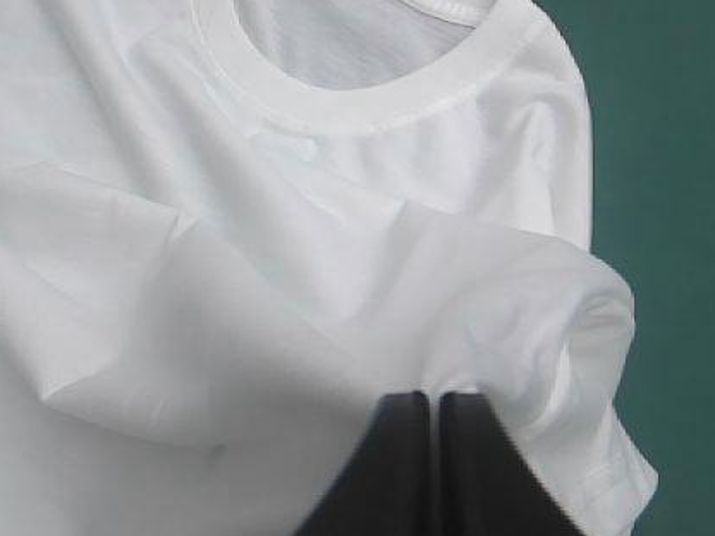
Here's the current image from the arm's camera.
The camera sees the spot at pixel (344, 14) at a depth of 41.9 centimeters.
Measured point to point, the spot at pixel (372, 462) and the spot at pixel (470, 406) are 2.0 centimeters apart.
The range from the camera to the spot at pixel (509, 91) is 39.6 centimeters.
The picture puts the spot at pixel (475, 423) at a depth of 10.6 centimeters.
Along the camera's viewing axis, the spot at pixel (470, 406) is 11.3 centimeters out.
